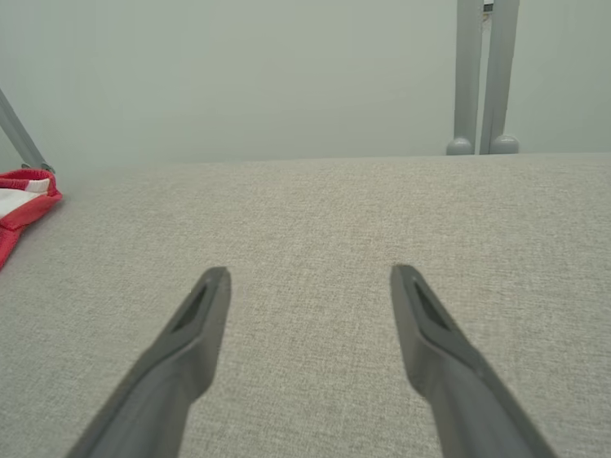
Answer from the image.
**Check whether the distance from the camera to pixel (582,23) is below 1 meter. (yes/no)**
yes

**Which one is less deep in the scene, pixel (521,323) or pixel (481,93)? Answer in a sentence.**
Between pixel (521,323) and pixel (481,93), the one more in the foreground is pixel (521,323).

**How much farther from the viewer is pixel (95,96) than pixel (418,257)? Answer in a sentence.**
Subtracting the depth of pixel (418,257) from that of pixel (95,96) gives 0.573 meters.

**quick q: pixel (294,75) under 1.6 meters from the cam? (yes/no)**
yes

**Depth estimate for pixel (33,238), please. Answer in a sentence.**
The distance from the camera to pixel (33,238) is 0.390 meters.

**how far is pixel (418,257) from pixel (481,93) in real life
Answer in a sentence.**
The straight-line distance between pixel (481,93) and pixel (418,257) is 0.487 meters.

